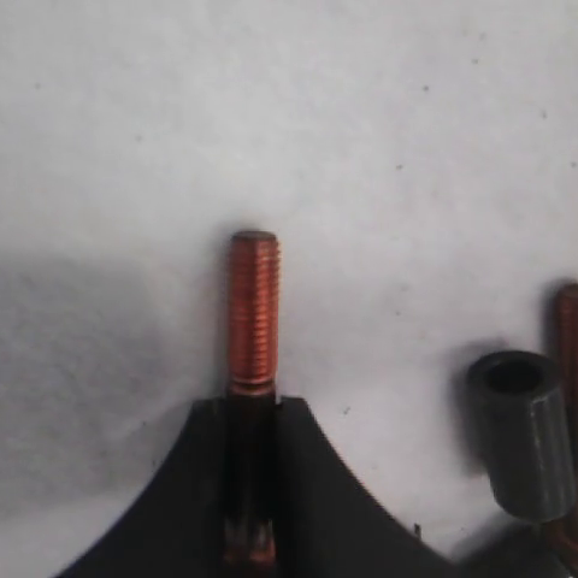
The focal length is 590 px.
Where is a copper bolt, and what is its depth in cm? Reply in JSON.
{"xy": [252, 307], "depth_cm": 10.7}
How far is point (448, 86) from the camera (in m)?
0.107
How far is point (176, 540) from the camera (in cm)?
7.3
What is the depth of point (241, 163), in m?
0.107
